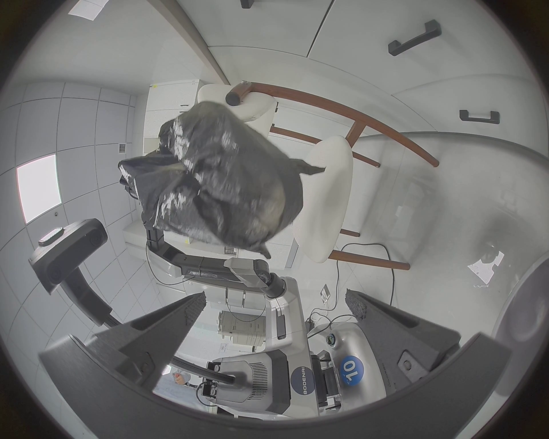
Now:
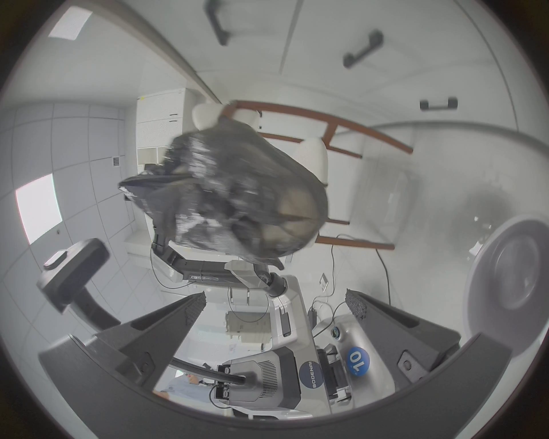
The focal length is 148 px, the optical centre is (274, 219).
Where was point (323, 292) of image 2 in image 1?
[324, 304]
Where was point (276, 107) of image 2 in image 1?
[298, 95]
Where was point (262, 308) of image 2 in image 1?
[257, 311]
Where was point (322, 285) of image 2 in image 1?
[323, 297]
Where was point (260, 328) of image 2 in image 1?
[253, 330]
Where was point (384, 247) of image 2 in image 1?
[399, 267]
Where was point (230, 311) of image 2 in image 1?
[224, 311]
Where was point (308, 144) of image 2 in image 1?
[330, 143]
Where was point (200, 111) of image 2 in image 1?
[204, 90]
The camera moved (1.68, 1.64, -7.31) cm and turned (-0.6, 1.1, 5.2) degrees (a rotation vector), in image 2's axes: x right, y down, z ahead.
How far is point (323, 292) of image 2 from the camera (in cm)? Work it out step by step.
Match in image 1: (324, 304)
Lens distortion: too large to triangulate
Depth by eye ≈ 107.7 cm
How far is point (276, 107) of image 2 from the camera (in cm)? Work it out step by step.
Match in image 1: (298, 95)
Lens distortion: too large to triangulate
Depth by eye ≈ 35.6 cm
